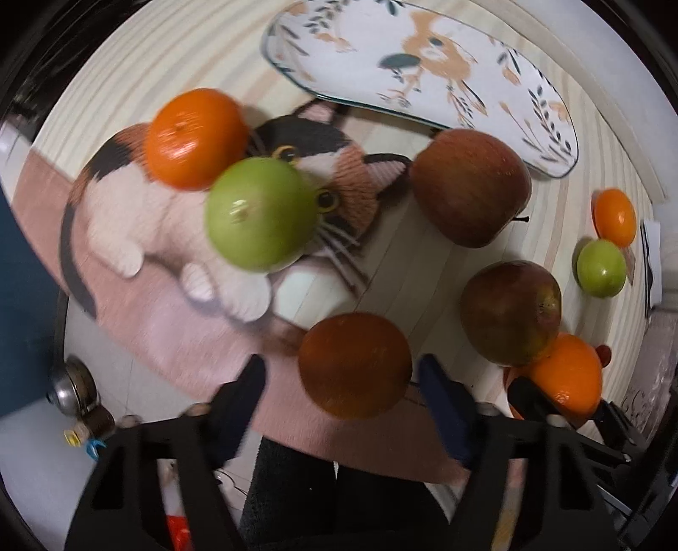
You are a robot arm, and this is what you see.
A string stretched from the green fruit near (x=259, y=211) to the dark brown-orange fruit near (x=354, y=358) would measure 69mm.
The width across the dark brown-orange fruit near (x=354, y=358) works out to 50mm.
